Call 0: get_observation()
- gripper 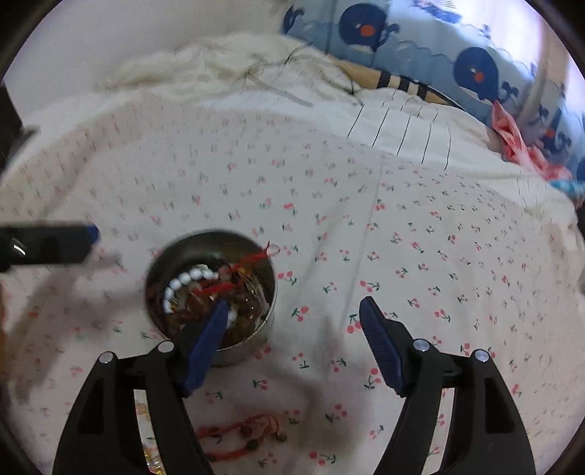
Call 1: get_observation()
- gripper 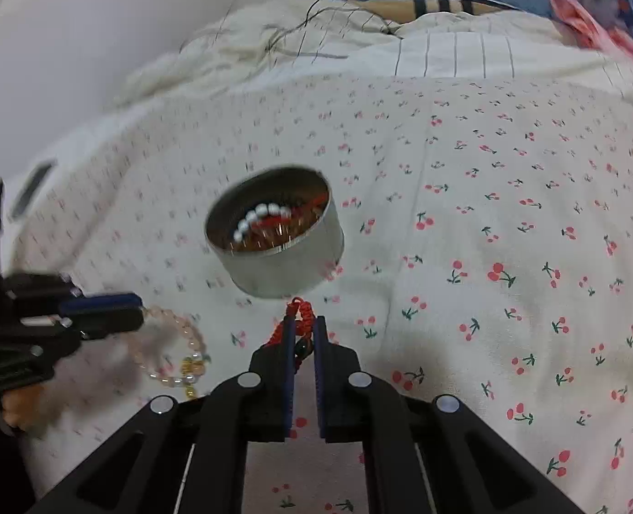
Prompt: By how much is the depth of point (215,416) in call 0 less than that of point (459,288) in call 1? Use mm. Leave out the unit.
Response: 35

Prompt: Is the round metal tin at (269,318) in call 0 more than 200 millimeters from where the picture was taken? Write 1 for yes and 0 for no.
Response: 0

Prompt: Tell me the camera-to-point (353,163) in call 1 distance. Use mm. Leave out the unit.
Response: 268

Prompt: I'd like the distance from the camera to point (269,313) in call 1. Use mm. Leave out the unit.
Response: 183

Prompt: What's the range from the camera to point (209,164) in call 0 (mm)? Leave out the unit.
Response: 282

